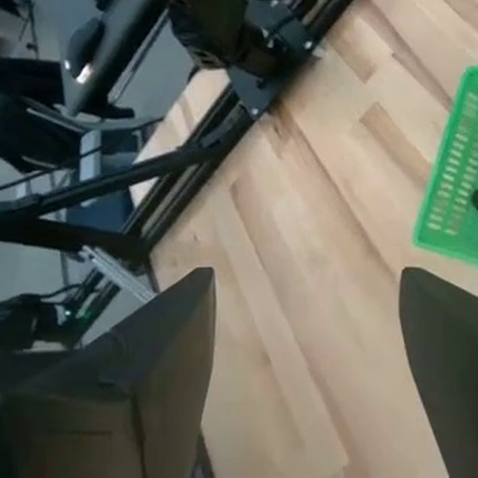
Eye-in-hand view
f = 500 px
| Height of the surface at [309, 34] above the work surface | 0.016 meters |
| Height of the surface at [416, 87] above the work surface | 0.000 meters |
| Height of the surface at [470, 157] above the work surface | 0.022 meters |
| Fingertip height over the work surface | 0.343 meters |
